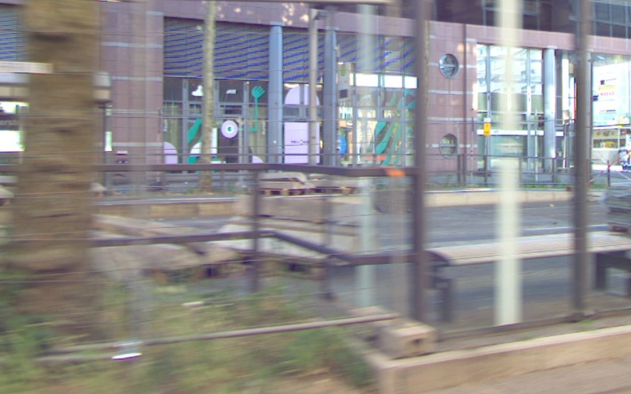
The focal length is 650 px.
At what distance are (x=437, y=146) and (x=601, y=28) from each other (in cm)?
2739

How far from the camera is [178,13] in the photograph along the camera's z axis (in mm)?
27728

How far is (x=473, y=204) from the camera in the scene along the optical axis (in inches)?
585

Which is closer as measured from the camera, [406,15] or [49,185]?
[49,185]

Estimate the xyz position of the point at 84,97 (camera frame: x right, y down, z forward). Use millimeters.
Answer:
(-1259, -520, 3495)

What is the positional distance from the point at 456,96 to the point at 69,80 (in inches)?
1270

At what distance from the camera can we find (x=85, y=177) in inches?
136

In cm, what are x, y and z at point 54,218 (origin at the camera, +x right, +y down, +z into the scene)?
(-135, 10, 339)

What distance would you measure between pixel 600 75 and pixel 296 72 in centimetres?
5388

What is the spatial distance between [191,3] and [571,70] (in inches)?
1003

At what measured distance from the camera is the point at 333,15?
142 inches

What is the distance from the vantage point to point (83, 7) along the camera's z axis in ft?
11.4

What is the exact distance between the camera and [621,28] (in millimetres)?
6824

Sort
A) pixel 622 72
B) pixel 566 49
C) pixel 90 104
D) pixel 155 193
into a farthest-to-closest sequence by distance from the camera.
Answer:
pixel 622 72 > pixel 155 193 > pixel 566 49 > pixel 90 104

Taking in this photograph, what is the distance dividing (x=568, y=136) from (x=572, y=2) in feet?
2.87

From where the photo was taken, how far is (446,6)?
5.75 meters

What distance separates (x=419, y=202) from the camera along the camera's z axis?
4009 millimetres

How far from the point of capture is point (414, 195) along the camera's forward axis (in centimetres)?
388

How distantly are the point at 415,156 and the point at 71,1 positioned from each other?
2113 mm

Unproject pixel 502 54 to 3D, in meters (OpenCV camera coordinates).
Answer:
(1.19, -0.87, 4.11)

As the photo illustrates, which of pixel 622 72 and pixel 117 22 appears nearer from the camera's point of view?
pixel 117 22

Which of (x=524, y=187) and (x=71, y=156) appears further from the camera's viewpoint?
(x=524, y=187)

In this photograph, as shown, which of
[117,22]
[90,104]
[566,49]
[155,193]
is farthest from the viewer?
[155,193]
